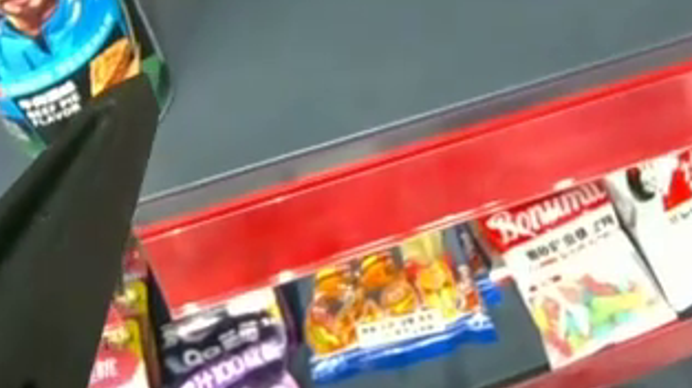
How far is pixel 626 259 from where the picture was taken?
65.3 cm

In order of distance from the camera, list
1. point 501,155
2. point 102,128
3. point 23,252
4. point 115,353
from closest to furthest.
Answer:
point 23,252 < point 102,128 < point 501,155 < point 115,353

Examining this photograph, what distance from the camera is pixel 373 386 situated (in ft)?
2.091

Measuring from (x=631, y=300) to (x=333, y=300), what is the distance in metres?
0.266

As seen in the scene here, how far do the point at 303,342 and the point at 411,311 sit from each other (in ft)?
0.322

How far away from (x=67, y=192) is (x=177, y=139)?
0.188 metres

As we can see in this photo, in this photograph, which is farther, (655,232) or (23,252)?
(655,232)

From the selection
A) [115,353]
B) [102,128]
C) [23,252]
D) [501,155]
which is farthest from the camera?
[115,353]

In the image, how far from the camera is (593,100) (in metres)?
0.283

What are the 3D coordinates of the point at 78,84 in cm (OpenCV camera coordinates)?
(-9.1, -3.8, 25.2)

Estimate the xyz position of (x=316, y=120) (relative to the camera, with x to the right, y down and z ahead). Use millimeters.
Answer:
(-11, -29, 285)

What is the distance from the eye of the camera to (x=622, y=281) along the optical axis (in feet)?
2.131

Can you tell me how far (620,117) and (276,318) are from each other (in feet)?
1.438

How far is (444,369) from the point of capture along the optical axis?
2.102 feet

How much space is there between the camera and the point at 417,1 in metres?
0.315

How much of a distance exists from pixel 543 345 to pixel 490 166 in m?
0.403

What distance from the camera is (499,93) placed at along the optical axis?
28.3cm

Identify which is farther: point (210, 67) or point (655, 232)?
point (655, 232)

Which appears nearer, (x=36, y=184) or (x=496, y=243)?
(x=36, y=184)

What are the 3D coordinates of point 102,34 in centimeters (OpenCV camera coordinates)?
(-8.2, -5.4, 24.7)

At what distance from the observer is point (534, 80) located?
11.21 inches

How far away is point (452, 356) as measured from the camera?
2.112ft

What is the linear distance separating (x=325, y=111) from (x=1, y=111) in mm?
117
